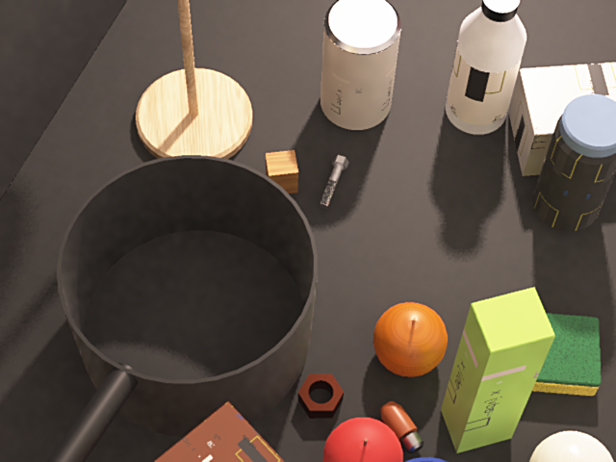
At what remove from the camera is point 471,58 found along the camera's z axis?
3.659ft

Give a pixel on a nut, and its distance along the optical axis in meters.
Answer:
[324, 384], 1.062 meters

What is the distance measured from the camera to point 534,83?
114.9 cm

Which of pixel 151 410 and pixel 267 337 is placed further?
pixel 267 337

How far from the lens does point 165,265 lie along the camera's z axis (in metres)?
1.121

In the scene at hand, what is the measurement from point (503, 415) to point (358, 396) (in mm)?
130

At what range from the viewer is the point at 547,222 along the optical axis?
1146mm

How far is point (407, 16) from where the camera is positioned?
1.270m

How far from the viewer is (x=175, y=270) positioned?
44.05 inches

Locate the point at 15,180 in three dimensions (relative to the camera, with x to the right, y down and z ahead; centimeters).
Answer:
(-26.2, -4.5, 116.6)

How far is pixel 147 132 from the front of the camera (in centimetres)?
117.8

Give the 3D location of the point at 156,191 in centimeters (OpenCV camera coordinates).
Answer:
(-12.6, -3.3, 107.5)

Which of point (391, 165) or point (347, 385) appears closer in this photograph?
point (347, 385)

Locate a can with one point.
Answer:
(359,63)

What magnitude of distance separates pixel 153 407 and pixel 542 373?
0.315 metres

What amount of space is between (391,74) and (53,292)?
0.350m

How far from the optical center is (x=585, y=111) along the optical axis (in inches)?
41.48

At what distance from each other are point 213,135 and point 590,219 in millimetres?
345

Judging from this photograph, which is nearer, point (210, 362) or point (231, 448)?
point (231, 448)
